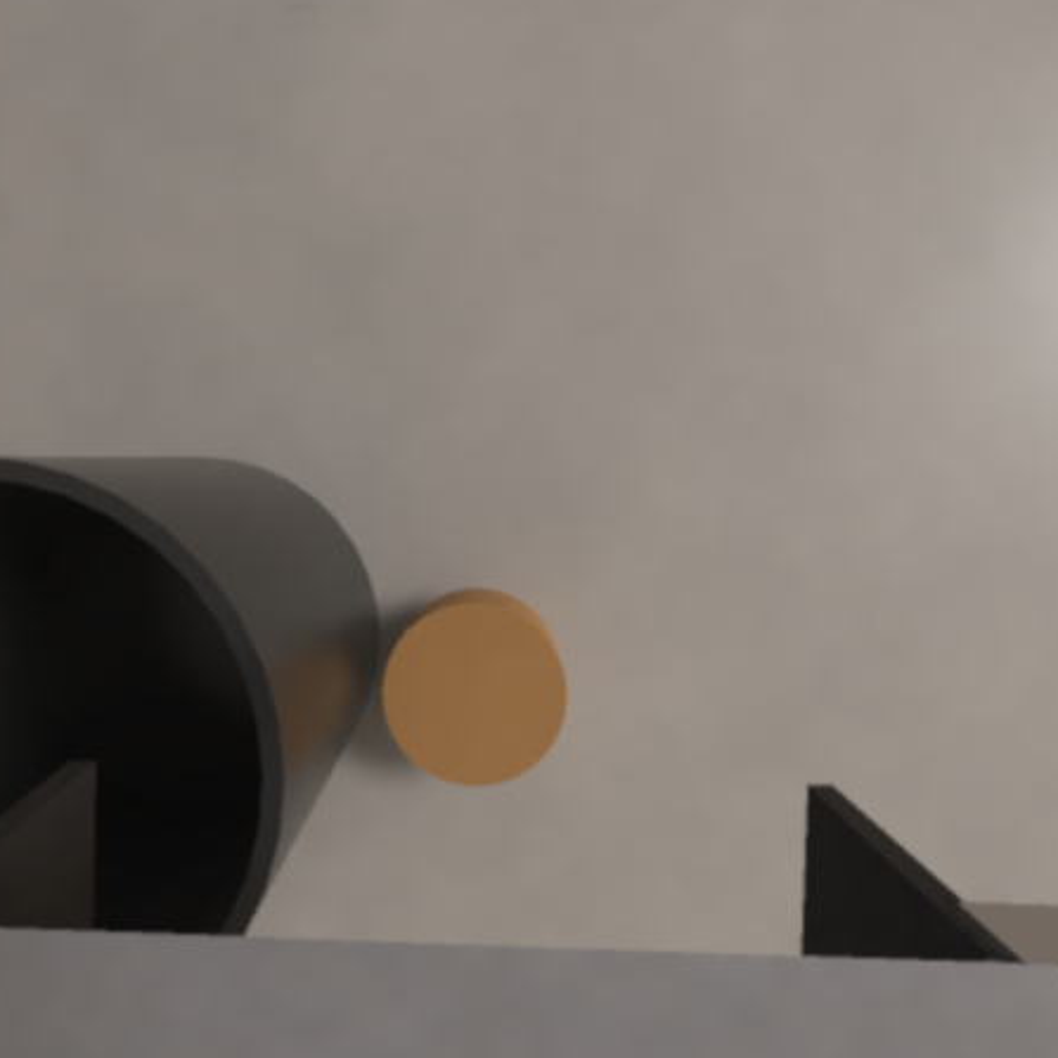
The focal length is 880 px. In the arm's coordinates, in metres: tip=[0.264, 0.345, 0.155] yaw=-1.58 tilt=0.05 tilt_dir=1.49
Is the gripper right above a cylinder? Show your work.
Cylinder: at (474, 687)
Spot straight below the gripper: (470, 687)
Error right in the picture: about 0.001 m
Error up in the picture: about 0.000 m
Picture right, in the arm's axes = (cos(yaw), sin(yaw)) = (cos(-1.58), sin(-1.58)) = (-0.009, -1.000)
Picture up, in the arm's axes = (-sin(yaw), cos(yaw)) = (1.000, -0.009)
Move = error right * picture right + error up * picture up = 0.001 * (-0.009, -1.000) + 0.000 * (1.000, -0.009) = (0.000, -0.001) m
New position = tip + move = (0.264, 0.345) + (0.000, -0.001) = (0.264, 0.344) m
Distance to move = sqrt(0.000^2 + (-0.001)^2) = 0.001 m
Lined up (within 0.02 m)? 0.001 < 0.02, so yes
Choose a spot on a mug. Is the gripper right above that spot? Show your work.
Mug: at (27, 666)
Spot straight below the gripper: (470, 687)
Error right in the picture: about -0.108 m
Error up in the picture: about -0.002 m
Picture right, in the arm's axes = (cos(yaw), sin(yaw)) = (cos(-1.58), sin(-1.58)) = (-0.009, -1.000)
Picture up, in the arm's axes = (-sin(yaw), cos(yaw)) = (1.000, -0.009)
Move = error right * picture right + error up * picture up = -0.108 * (-0.009, -1.000) + (-0.002) * (1.000, -0.009) = (-0.001, 0.108) m
New position = tip + move = (0.264, 0.345) + (-0.001, 0.108) = (0.263, 0.453) m
Distance to move = sqrt((-0.001)^2 + 0.108^2) = 0.108 m
Lined up (within 0.02 m)? 0.108 >= 0.02, so no
